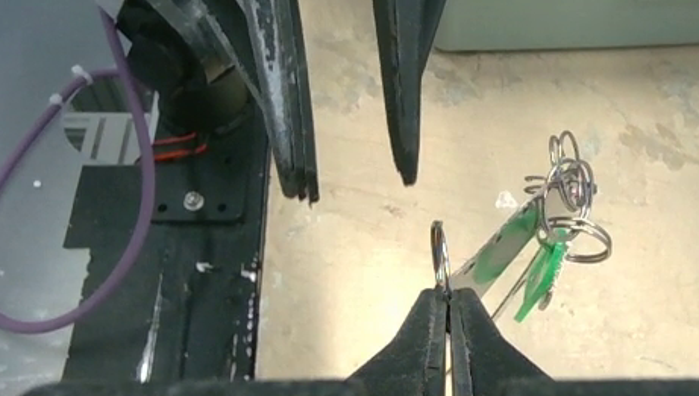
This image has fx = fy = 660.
Would pixel (458,134) be more than 13 inches from the camera in this shot?
yes
Pixel (482,150) to pixel (85,304), how far? Roughly is fine. Spell it out.
twelve inches
Tell me whether pixel (482,150) is closer to the camera than pixel (296,140).
no
Pixel (85,304) further away than pixel (112,96)?
no
